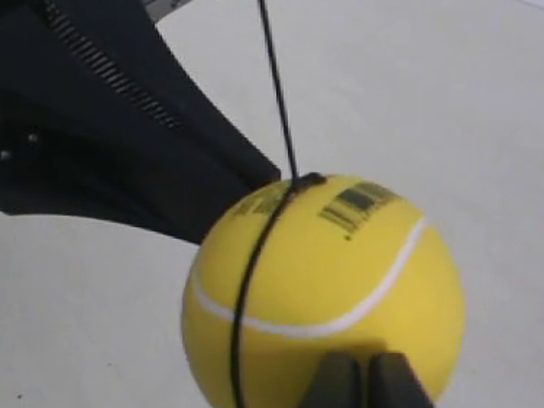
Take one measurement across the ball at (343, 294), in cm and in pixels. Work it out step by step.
Real size ~ 4.9 cm
Edge pixels: (183, 338), (454, 264)
Apparent size = sqrt((454 - 183)**2 + (338 - 264)**2) = 281 px
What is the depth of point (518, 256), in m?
0.381
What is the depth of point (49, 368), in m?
0.342
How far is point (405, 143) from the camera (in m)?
0.495
